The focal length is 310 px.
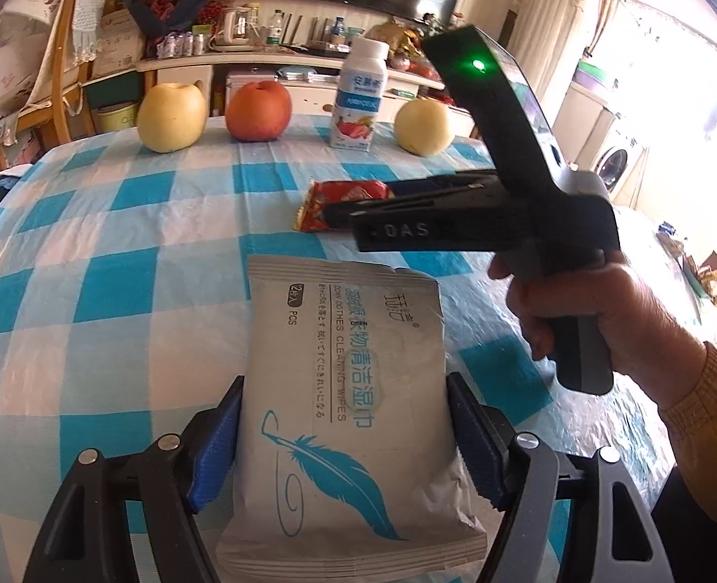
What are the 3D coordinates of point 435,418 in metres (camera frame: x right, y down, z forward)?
(0.029, 0.046, 0.105)

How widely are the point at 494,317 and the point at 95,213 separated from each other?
324 millimetres

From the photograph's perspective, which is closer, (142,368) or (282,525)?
(282,525)

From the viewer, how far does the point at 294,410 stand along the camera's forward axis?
10.0cm

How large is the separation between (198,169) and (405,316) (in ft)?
0.79

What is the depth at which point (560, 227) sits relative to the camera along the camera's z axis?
0.324 feet

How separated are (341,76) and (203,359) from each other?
313 millimetres

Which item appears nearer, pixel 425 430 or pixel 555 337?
pixel 425 430

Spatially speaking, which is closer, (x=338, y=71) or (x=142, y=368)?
(x=142, y=368)

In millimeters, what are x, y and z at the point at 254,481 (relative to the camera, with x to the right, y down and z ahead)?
(-34, 62, 83)

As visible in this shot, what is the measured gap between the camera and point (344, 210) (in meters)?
0.19

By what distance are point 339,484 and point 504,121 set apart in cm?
14.3

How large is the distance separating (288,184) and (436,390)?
21.6cm

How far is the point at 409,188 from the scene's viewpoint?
22.3 centimetres

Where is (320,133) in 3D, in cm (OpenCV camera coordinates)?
(-4.7, -20.2, 35.7)

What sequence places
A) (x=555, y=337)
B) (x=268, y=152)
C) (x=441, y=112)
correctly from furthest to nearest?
(x=441, y=112), (x=268, y=152), (x=555, y=337)

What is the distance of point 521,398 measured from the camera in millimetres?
162

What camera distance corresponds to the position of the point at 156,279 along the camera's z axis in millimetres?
158

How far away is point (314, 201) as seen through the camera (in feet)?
0.73

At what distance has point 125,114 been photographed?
927mm

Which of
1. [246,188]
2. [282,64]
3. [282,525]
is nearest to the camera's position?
[282,525]

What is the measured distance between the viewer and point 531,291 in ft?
0.41

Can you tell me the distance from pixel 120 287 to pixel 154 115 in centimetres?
19.3
